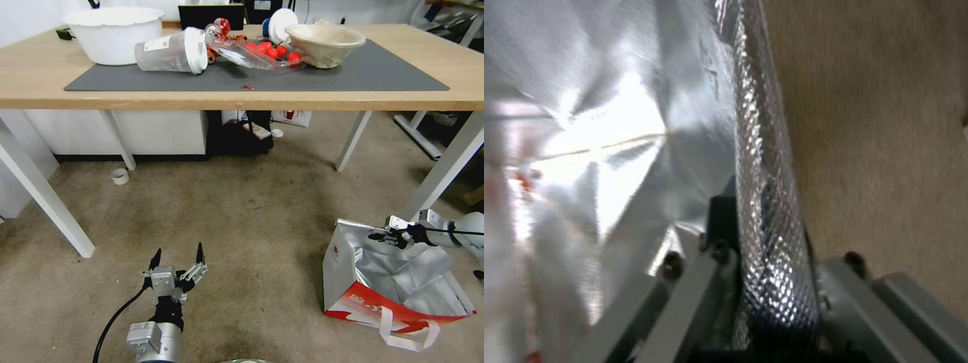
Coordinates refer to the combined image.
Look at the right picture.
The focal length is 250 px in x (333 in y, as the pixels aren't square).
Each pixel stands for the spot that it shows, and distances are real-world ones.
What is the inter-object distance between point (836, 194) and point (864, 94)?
0.16m

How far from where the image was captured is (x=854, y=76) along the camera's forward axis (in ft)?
1.40

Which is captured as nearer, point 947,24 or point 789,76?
point 789,76

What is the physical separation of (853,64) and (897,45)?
0.12 m

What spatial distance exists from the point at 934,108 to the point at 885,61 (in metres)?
0.12

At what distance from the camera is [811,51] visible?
1.347 ft

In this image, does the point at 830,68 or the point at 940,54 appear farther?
the point at 940,54

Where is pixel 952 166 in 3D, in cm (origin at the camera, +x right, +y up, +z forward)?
(42.4, 2.3, 45.2)

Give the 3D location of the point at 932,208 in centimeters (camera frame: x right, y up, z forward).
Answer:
(36.2, -3.4, 42.3)

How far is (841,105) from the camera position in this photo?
1.342ft

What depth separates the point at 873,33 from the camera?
1.498 feet

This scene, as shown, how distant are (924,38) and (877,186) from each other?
0.939 feet

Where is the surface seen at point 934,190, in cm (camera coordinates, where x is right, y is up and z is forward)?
(37.3, -1.0, 43.1)

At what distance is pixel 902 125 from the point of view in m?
0.44

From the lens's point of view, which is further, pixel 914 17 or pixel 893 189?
pixel 914 17

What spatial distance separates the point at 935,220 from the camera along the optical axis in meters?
0.42

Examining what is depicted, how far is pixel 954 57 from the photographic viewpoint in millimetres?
505

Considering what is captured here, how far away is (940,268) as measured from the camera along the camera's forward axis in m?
0.41

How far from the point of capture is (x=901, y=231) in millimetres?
403

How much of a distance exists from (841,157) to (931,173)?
19.0 centimetres

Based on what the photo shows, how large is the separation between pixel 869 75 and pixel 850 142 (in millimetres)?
115
